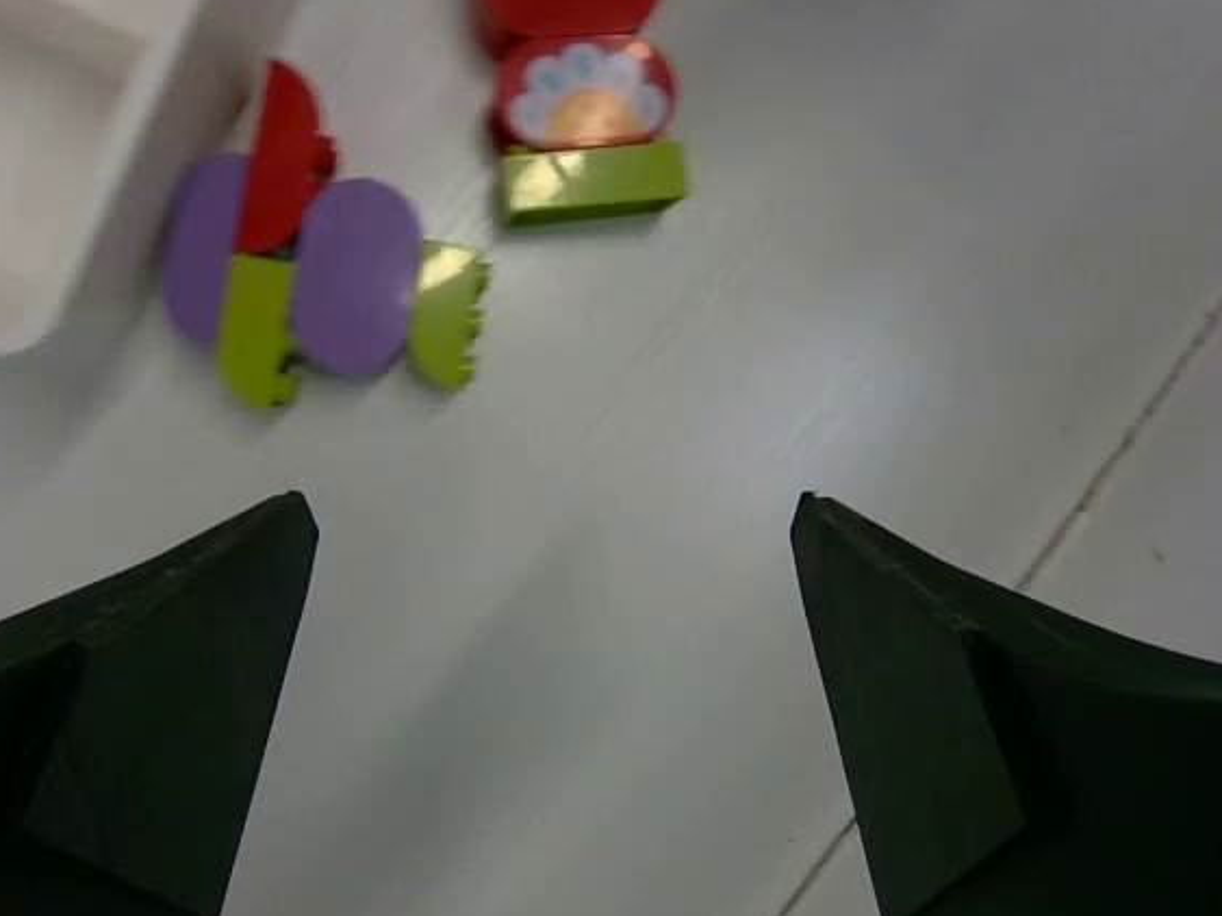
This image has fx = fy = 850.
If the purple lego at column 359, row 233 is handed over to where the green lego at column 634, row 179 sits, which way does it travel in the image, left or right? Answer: Right
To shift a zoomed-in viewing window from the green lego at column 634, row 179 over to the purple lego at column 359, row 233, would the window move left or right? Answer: Left
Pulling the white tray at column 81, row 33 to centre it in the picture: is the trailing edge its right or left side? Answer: Left
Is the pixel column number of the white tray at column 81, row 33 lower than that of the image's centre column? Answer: Yes
